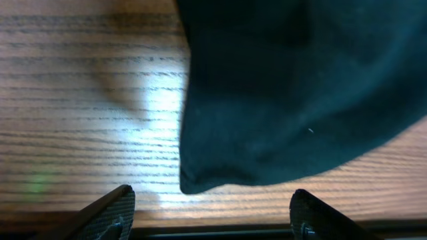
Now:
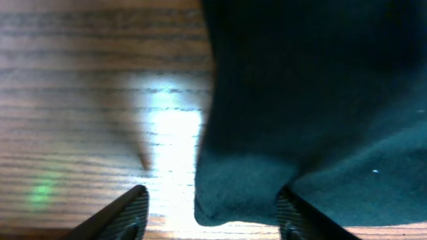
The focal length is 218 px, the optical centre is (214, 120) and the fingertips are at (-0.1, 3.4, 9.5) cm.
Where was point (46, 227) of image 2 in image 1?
[45, 211]
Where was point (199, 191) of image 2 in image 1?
[183, 159]
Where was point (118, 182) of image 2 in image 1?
[115, 157]
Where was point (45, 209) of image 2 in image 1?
[46, 190]
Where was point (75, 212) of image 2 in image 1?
[75, 192]
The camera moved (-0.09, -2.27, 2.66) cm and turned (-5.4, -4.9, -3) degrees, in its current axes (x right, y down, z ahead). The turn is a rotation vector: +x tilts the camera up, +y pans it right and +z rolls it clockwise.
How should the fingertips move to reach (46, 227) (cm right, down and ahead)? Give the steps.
Same point in image 1: (45, 211)
Lens distortion: small
Corrected for the turn = (45, 211) rotated by (5.4, 4.9, 3) degrees = (74, 176)
Parallax in y = 176 - 227 = -51 px
Pixels from centre = 176 - 120 = 56 px
Depth = (focal length × move down - pixels from centre × move ahead) / parallax = (218 × (-2.27) - 56 × 2.66) / (-51) = (-494.86 - 148.96) / (-51) = -643.82 / (-51) = 12.6 cm
Right of the camera ≈ -9.9 cm
Down from the camera ≈ 6.3 cm
Offset = (right, down, depth) - fingertips = (-9.9, 6.3, 12.6) - (-0.1, 3.4, 9.5) = (-9.8, 2.9, 3.1) cm
Between the fingers? no
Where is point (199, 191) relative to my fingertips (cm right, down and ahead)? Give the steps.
Same point in image 1: (183, 159)
Lens distortion: small
Corrected for the turn = (183, 159) rotated by (5.4, 4.9, 3) degrees = (201, 137)
Parallax in y = 137 - 191 = -54 px
Pixels from centre = 137 - 120 = 17 px
Depth = (focal length × move down - pixels from centre × move ahead) / parallax = (218 × (-2.27) - 17 × 2.66) / (-54) = (-494.86 - 45.22) / (-54) = -540.08 / (-54) = 10.0 cm
Right of the camera = (x - centre x) × depth / focal length = (199 - 214) × 10.0 / 218 = -0.7 cm
Down from the camera = (y - centre y) × depth / focal length = (191 - 120) × 10.0 / 218 = 3.3 cm
Offset = (right, down, depth) - fingertips = (-0.7, 3.3, 10.0) - (-0.1, 3.4, 9.5) = (-0.6, -0.1, 0.5) cm
Between the fingers? yes
